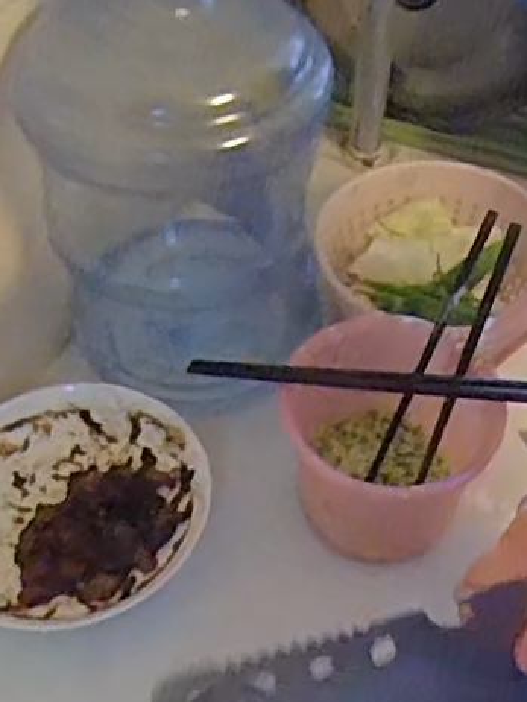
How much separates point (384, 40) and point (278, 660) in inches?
26.91

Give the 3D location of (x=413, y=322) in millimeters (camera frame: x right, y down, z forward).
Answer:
(105, -19, 607)

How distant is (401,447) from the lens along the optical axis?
645 mm

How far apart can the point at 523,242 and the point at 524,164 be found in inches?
5.50

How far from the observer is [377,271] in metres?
0.75

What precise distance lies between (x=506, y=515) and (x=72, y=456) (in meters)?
0.33

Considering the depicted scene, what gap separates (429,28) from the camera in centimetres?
85.1

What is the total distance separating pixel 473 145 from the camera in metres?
0.92

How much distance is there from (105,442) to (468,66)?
0.53 meters

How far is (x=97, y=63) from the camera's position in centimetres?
52.2

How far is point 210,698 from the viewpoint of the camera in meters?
0.31

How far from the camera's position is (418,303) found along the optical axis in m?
0.74

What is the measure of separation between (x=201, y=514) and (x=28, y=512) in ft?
0.42

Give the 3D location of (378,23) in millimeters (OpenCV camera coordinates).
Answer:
(110, -305, 833)

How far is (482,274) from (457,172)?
0.10 metres

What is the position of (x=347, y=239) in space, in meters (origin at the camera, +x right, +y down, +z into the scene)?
(0.075, -0.099, 0.786)

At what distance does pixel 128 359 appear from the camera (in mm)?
689

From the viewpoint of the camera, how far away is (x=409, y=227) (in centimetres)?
82.2
